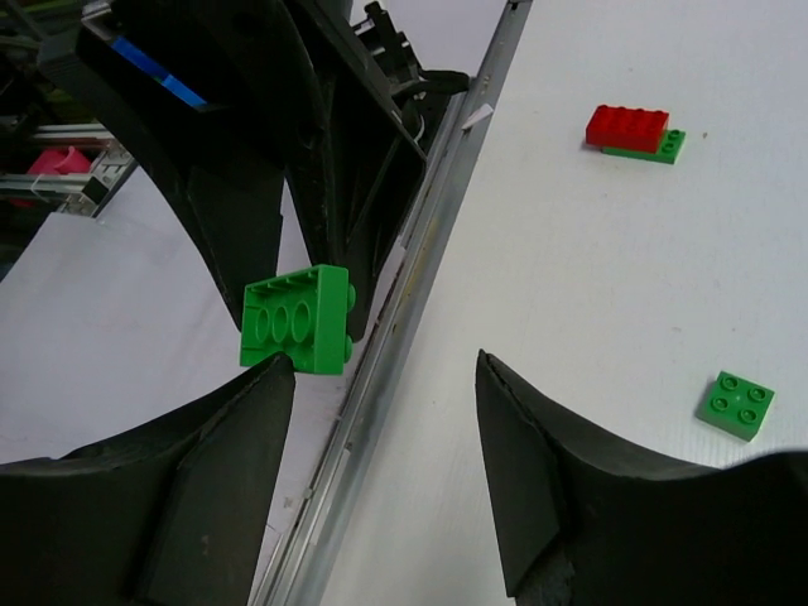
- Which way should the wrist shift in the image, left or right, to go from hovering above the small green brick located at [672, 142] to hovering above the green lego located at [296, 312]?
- left
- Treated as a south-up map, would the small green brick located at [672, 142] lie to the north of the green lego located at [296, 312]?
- no
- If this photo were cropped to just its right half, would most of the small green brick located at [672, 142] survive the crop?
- yes
